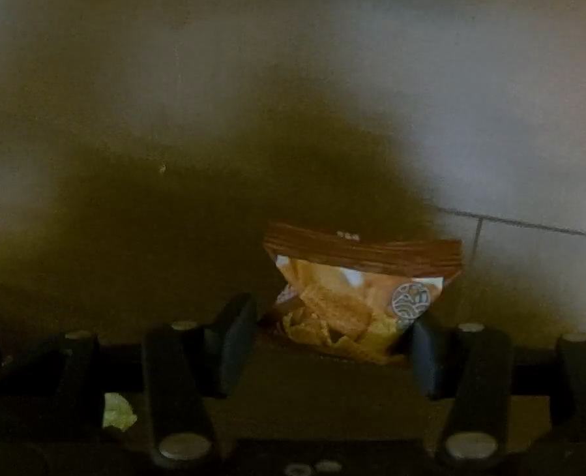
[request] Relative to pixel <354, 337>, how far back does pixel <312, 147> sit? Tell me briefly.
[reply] The front-to-back separation from pixel <354, 337> back to pixel <312, 147> is 9.8 cm.
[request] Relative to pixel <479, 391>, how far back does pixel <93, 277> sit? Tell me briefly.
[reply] The front-to-back separation from pixel <479, 391> back to pixel <93, 277> is 18.0 cm.
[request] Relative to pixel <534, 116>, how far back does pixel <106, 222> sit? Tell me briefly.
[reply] The front-to-back separation from pixel <534, 116> back to pixel <106, 222> is 4.2 cm.
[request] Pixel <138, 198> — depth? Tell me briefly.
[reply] The camera sees pixel <138, 198> at a depth of 23.8 cm.
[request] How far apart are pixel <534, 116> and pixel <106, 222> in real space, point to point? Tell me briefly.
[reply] The distance from pixel <534, 116> to pixel <106, 222> is 22.1 cm.
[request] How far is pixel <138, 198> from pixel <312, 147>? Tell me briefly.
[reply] Straight-line distance, pixel <138, 198> to pixel <312, 147>: 9.2 cm.
